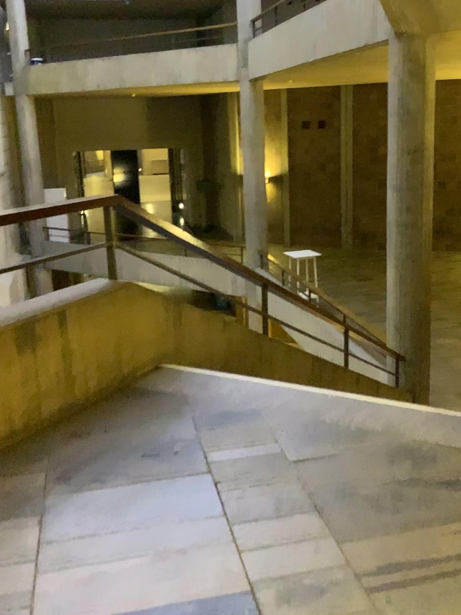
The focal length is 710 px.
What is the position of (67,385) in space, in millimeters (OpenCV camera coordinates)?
(-749, 354, 3326)

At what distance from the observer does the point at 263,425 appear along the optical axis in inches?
124

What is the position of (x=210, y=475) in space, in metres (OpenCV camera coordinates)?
(-0.07, 0.63, 2.73)

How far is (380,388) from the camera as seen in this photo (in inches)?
141

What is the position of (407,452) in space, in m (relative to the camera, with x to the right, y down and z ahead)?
(0.70, 0.57, 2.83)

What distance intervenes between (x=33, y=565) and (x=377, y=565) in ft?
3.38

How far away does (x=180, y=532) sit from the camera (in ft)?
7.75

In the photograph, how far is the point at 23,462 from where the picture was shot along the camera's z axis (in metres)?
2.88

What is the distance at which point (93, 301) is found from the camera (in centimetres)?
348

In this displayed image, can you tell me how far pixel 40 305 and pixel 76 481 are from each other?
861 mm

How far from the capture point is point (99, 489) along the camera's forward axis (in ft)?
8.71

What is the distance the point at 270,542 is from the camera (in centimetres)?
228

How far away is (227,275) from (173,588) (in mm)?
2831

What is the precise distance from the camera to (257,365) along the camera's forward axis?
4.04 metres

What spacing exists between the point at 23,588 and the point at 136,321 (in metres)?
1.77

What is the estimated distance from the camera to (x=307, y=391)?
3.49 meters
